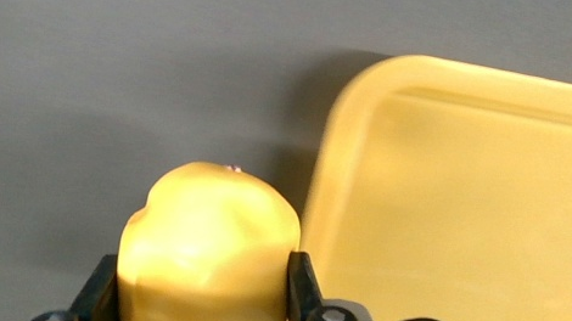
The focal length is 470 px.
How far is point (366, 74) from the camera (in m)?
0.213
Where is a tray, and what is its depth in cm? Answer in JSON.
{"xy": [476, 224], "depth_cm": 25.8}
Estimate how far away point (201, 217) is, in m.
0.141
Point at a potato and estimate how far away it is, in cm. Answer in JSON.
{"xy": [203, 279], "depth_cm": 13.5}
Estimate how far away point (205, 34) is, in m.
0.233
